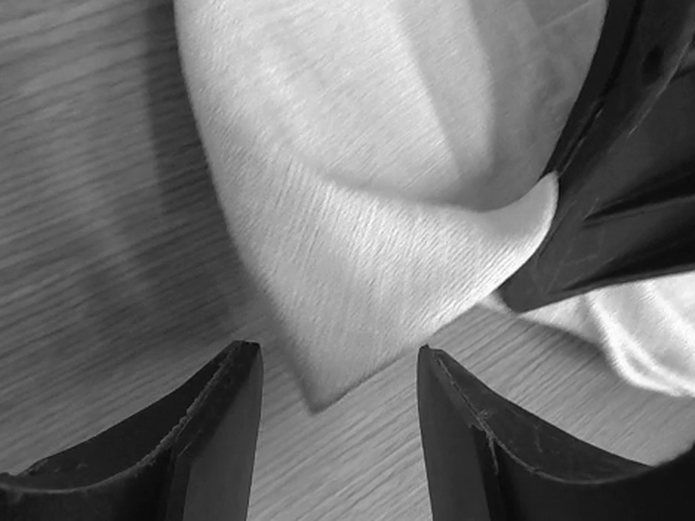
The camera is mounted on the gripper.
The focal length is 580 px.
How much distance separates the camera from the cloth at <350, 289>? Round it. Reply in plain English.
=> About 14 centimeters from the camera.
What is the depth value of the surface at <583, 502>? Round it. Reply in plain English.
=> I'd say 5 centimeters.
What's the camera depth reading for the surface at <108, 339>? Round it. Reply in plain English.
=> 14 centimeters, roughly.
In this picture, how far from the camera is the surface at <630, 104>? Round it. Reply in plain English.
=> Approximately 15 centimeters.
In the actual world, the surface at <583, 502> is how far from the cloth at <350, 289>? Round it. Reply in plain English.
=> Looks like 10 centimeters.
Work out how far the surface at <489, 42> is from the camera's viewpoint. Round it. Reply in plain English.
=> Around 18 centimeters.
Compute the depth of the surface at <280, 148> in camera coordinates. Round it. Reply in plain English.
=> It's about 14 centimeters away.
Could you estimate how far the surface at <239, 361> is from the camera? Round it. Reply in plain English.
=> Looks like 13 centimeters.
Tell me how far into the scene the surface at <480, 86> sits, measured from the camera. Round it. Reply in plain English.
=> It's roughly 18 centimeters from the lens.
